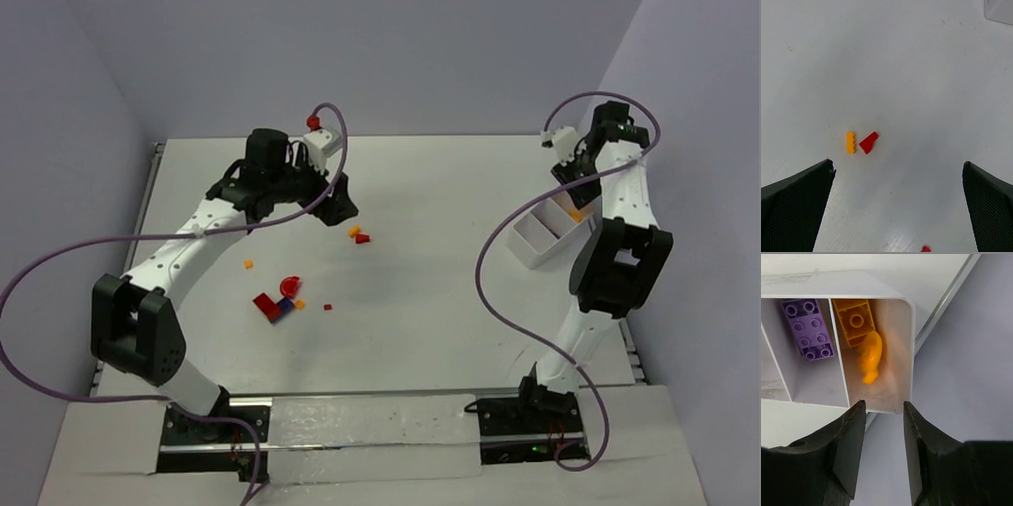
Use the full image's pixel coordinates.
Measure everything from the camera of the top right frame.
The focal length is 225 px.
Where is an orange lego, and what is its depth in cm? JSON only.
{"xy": [850, 142], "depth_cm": 33.6}
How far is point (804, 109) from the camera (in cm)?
34.5
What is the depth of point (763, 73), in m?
0.34
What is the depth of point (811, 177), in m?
0.12
